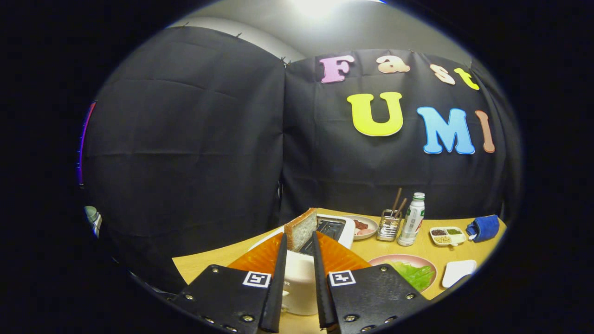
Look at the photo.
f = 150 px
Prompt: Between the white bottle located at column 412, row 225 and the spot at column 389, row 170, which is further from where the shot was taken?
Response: spot at column 389, row 170

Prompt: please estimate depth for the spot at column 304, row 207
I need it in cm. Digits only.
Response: 96.7

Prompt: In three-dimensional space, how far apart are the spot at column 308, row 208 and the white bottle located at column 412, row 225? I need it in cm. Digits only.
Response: 67.7

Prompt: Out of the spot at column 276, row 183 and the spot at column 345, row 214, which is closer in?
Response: spot at column 345, row 214

